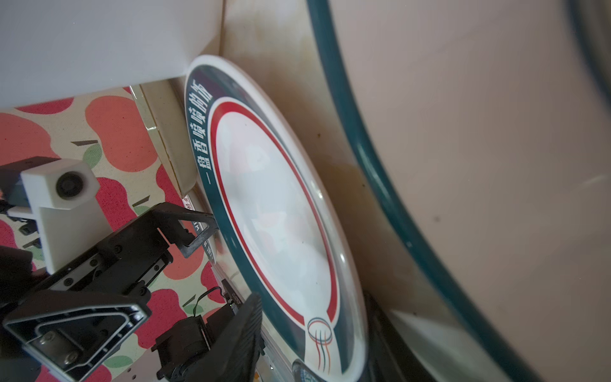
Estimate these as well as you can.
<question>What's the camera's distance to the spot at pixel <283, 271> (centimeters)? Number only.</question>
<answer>14.6</answer>
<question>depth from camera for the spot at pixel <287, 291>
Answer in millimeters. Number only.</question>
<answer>149</answer>
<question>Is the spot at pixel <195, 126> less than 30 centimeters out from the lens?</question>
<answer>Yes</answer>
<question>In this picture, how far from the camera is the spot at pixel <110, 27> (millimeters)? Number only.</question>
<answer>77</answer>
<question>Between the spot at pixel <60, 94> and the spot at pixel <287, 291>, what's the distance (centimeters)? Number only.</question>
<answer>15.1</answer>
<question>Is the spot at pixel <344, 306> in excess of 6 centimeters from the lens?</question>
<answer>Yes</answer>
